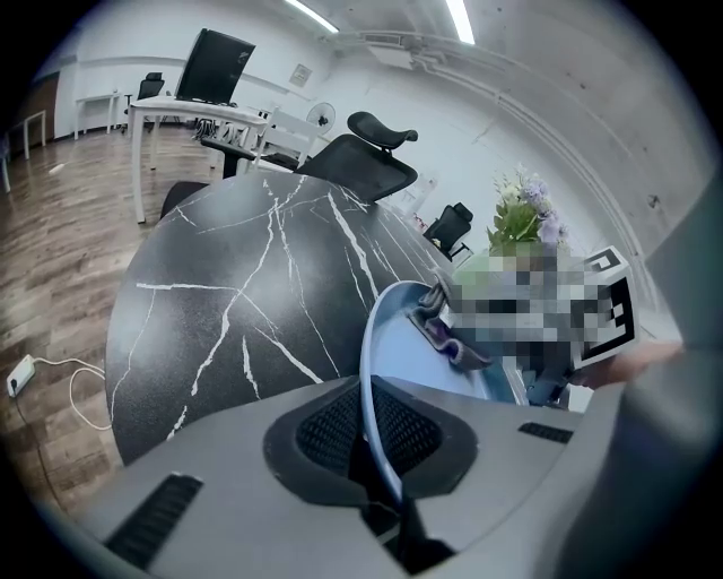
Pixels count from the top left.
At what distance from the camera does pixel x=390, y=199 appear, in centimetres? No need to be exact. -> about 271 cm
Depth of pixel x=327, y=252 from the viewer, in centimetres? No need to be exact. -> about 19 cm
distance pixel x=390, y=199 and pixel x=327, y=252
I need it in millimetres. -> about 3010 mm
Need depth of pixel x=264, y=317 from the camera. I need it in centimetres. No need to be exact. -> about 11 cm
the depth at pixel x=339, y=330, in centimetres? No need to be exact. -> about 14 cm
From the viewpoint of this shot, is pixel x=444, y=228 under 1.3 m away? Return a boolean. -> false
